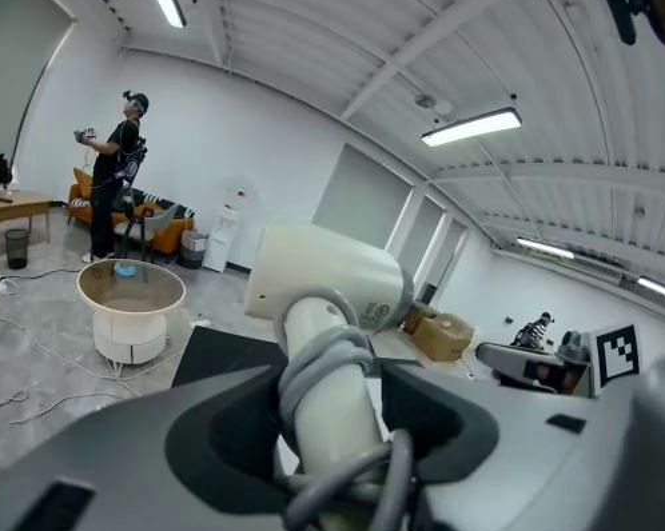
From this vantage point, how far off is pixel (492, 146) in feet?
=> 6.0
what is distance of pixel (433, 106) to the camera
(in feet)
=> 4.6
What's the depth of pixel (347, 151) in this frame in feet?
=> 9.5
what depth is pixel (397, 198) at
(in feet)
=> 11.2
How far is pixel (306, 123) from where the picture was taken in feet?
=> 8.3
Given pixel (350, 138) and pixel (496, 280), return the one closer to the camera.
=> pixel (350, 138)
